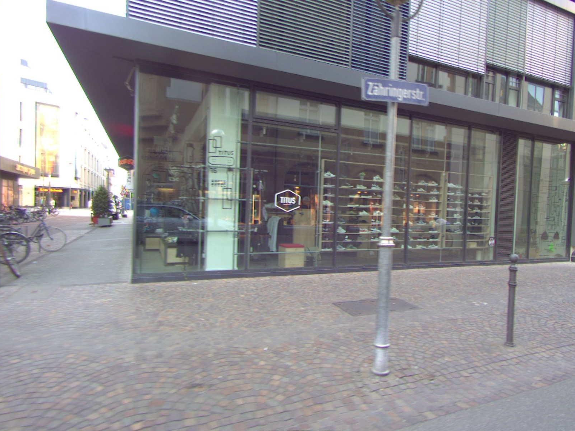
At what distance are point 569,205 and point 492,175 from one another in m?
3.61

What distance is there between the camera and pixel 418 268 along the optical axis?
842 cm

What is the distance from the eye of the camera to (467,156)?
1084 centimetres

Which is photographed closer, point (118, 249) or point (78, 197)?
point (118, 249)

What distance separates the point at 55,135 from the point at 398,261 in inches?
2659

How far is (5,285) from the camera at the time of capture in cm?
580

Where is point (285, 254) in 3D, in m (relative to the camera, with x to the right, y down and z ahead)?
(-0.05, 0.82, 7.86)

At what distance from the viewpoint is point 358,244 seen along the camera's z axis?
10099mm

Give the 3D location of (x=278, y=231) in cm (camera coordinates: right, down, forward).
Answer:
(-22, 39, 914)

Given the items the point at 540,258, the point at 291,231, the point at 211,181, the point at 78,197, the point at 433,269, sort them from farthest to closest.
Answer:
the point at 78,197
the point at 540,258
the point at 291,231
the point at 433,269
the point at 211,181

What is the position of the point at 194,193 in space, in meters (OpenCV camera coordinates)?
(-1.80, -0.42, 6.97)

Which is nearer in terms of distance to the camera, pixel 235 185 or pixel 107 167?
pixel 235 185

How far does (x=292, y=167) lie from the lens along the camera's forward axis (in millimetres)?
20338

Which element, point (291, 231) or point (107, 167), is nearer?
point (291, 231)

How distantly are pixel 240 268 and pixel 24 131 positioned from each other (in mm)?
66024

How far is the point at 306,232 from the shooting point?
30.1 feet

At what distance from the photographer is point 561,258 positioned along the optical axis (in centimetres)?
1109

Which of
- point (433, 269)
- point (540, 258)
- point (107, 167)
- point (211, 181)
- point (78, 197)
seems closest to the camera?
point (211, 181)

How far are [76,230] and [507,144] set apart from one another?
58.2ft

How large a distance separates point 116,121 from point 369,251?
9079 millimetres

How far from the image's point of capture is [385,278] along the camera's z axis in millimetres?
7218

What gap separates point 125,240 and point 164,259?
2.81m

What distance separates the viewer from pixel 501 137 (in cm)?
1001
